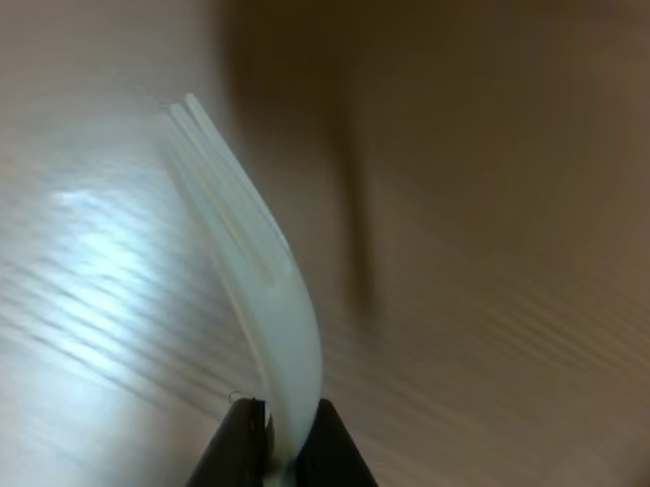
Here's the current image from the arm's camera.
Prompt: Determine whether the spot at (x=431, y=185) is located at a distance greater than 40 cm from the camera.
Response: No

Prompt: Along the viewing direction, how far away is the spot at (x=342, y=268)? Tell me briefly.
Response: 19.3 cm, roughly.

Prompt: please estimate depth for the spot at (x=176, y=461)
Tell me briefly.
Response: Close to 21.1 cm.

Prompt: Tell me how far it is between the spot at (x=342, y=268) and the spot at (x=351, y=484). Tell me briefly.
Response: It comes to 13.1 cm.

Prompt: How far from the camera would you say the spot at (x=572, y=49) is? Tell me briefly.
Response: Around 18.0 cm.

